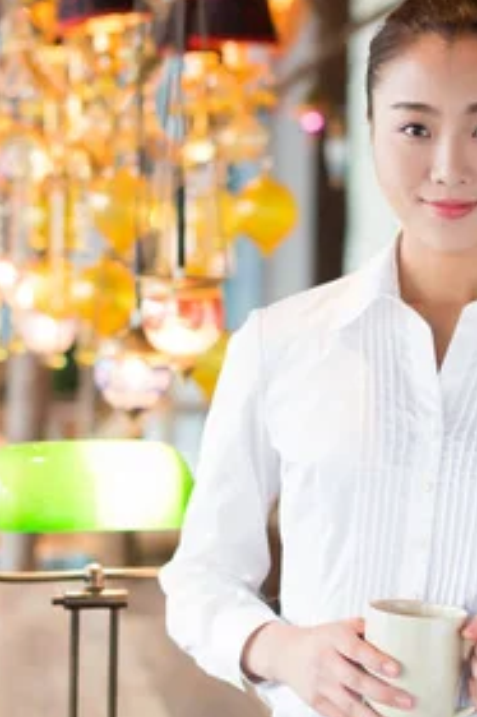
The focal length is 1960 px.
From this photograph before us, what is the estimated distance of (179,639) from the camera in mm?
1731

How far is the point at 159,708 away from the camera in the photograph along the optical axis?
3390 millimetres

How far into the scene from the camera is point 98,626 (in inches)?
153

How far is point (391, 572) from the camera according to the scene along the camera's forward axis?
5.40ft

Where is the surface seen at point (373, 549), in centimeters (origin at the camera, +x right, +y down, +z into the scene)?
(11, 16, 165)

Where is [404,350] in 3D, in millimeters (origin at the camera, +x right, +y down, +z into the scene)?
(143, -7, 1698)

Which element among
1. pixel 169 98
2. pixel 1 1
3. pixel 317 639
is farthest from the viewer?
pixel 1 1

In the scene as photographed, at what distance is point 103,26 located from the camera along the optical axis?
3.12 m

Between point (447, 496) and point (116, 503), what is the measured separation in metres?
0.49

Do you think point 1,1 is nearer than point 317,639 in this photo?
No

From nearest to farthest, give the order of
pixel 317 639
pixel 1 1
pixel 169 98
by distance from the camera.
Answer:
pixel 317 639
pixel 169 98
pixel 1 1

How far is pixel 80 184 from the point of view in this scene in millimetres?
3487

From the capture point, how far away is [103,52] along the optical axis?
3.47 meters

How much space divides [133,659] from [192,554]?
211 cm

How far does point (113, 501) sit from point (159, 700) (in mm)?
1491

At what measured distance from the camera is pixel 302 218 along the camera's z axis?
34.5 feet

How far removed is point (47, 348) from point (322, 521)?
176 centimetres

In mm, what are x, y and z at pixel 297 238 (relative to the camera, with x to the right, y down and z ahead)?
(315, -643, 10569)

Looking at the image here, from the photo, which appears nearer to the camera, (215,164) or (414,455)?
(414,455)

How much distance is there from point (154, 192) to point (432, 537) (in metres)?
2.24

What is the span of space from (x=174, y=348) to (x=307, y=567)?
3.83ft

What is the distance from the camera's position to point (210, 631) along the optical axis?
1690 mm

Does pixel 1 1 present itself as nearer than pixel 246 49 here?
No
